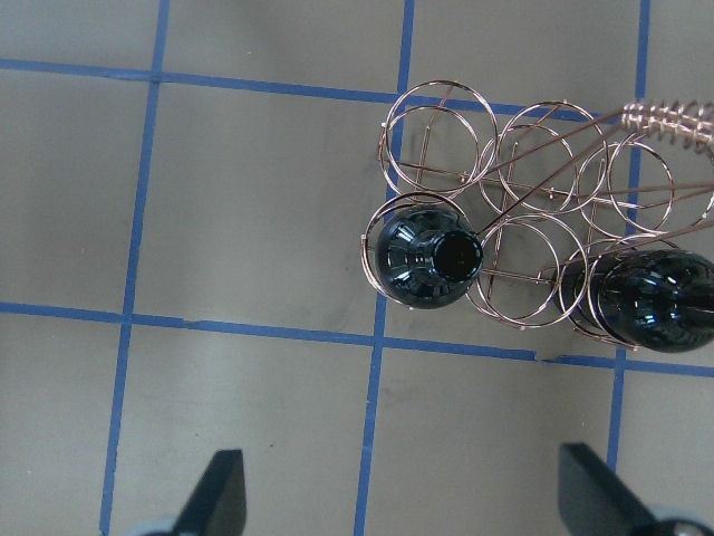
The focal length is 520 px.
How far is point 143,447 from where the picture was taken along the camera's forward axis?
49.7cm

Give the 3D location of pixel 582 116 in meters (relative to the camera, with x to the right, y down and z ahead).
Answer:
(0.217, -0.146, 0.510)

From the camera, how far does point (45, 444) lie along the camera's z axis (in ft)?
1.63

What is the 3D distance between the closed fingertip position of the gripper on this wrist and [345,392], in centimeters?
34.7

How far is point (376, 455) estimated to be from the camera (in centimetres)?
49.8

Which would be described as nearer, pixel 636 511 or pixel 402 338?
pixel 636 511

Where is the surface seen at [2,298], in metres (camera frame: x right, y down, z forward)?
(-0.352, 0.033, 0.500)

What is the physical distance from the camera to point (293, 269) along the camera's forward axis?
19.79 inches

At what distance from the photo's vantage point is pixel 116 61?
1.662 ft

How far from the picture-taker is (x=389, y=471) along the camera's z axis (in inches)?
19.60

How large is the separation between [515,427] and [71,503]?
0.44 m

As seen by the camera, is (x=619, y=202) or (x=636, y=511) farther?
(x=619, y=202)

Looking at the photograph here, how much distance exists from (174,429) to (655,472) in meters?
0.47

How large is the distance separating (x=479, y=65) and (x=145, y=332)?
418mm

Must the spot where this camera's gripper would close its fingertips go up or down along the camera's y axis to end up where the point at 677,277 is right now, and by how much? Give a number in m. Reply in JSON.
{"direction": "up", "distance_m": 0.052}

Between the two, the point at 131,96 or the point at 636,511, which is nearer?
the point at 636,511

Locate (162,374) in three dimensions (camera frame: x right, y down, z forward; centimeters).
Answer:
(-19.5, 10.7, 49.9)

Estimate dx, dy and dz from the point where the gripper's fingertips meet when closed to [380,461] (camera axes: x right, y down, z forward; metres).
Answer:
(0.006, 0.130, 0.338)

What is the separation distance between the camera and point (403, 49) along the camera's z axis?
509 millimetres

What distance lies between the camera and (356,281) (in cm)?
50.3

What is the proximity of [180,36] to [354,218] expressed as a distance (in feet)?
0.82

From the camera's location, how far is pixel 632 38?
1.676 ft

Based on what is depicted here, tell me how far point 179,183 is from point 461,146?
27.9 centimetres

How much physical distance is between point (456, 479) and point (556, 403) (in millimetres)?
121

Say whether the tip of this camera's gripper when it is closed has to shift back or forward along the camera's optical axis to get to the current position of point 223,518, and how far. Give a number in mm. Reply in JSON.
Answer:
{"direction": "back", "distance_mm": 37}
